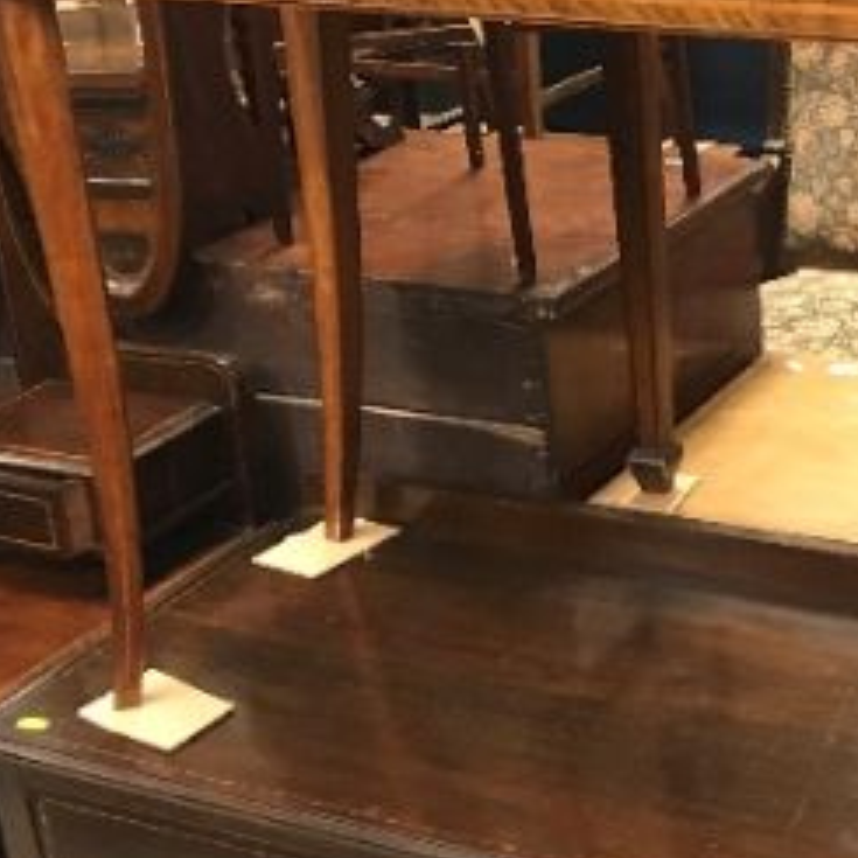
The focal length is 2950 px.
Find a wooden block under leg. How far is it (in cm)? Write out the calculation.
Pixel: (159, 712)
Endpoints: (78, 716), (229, 709)
Size in pixels = sqrt((229 - 78)^2 + (716 - 709)^2) = 151 px
Actual size ≈ 12.6 cm
Distance = focal length * actual size / size in pixels = 2950 * 12.6 / 151 = 246.2 cm
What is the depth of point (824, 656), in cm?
247.5
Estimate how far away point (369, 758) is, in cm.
236.8
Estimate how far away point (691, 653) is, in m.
2.506
